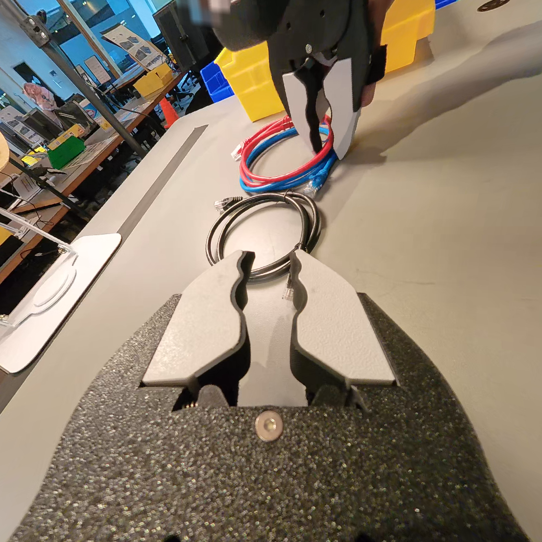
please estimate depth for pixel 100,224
About 0.452m
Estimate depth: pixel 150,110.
About 1.749m
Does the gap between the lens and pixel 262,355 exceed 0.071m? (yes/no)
Yes
